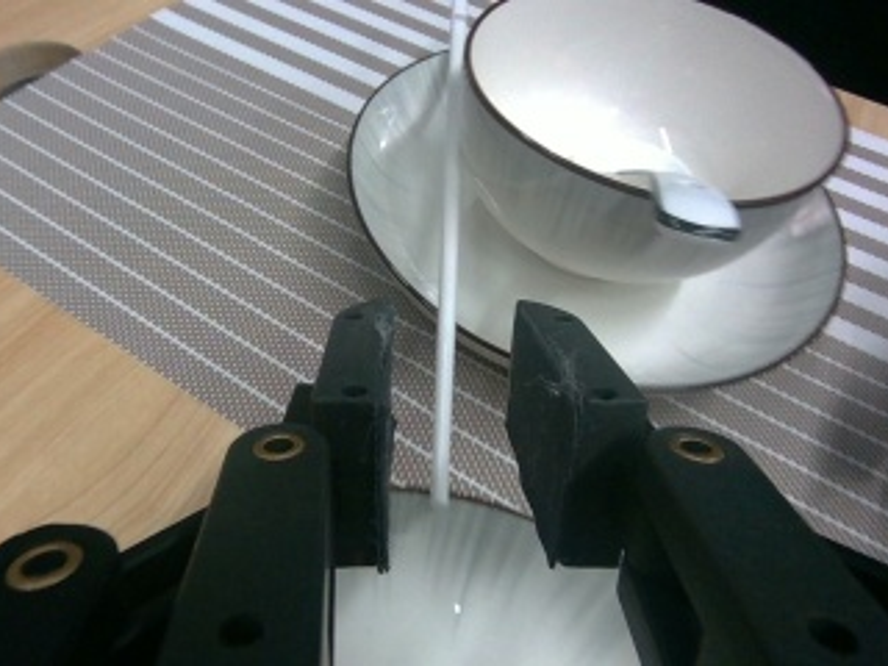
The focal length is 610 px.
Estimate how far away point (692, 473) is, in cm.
6.7
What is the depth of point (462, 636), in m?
0.144
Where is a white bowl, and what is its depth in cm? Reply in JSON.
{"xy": [628, 90], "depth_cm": 22.3}
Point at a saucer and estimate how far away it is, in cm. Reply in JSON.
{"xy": [697, 331], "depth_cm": 20.9}
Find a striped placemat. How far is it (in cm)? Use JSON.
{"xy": [140, 184], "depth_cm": 24.3}
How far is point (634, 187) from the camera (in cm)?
15.2
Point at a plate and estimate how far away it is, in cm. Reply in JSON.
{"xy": [467, 603], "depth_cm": 14.5}
